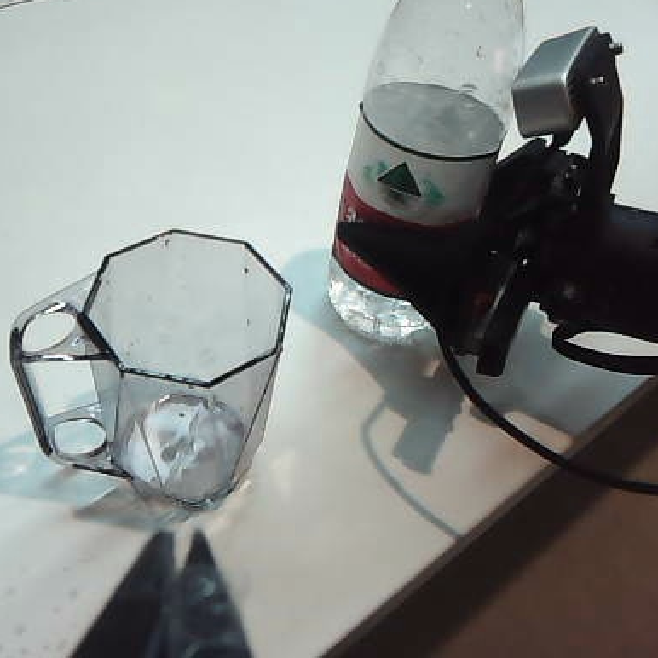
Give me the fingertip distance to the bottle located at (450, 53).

266 mm.

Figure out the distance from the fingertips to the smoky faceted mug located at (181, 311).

237 mm.

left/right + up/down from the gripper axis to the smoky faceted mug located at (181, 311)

Left: 24 mm; down: 103 mm.

